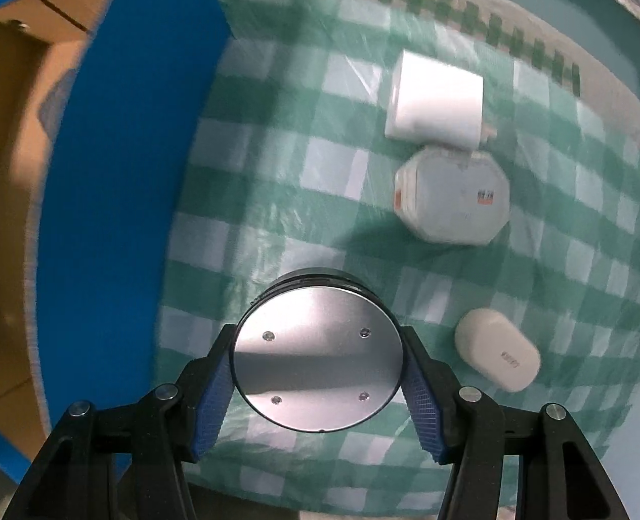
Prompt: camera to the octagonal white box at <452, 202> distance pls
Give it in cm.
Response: Roughly 15.1 centimeters

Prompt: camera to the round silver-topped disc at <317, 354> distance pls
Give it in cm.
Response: Roughly 10.6 centimeters

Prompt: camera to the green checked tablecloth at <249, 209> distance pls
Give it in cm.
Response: Roughly 16.9 centimeters

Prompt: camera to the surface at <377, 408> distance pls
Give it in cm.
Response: Roughly 10.9 centimeters

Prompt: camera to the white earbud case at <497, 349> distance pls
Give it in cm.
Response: Roughly 17.0 centimeters

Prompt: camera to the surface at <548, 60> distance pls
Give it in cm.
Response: Roughly 15.6 centimeters

